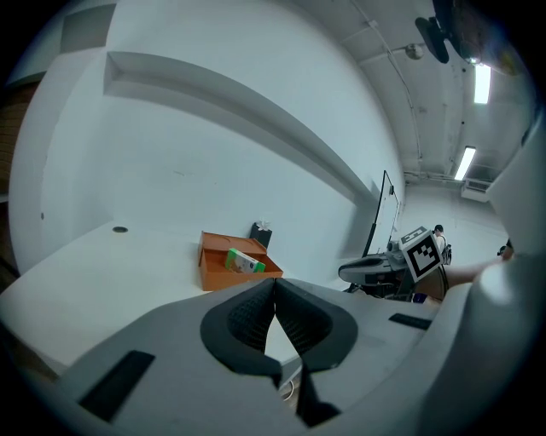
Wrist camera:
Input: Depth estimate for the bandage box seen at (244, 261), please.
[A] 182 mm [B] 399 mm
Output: B
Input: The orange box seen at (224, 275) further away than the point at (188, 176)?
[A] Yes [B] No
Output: B
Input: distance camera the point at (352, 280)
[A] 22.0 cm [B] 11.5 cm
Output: A
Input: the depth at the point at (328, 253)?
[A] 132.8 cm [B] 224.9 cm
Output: A
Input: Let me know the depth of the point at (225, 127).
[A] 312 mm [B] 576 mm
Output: B
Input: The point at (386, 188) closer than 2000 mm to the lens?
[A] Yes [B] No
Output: A
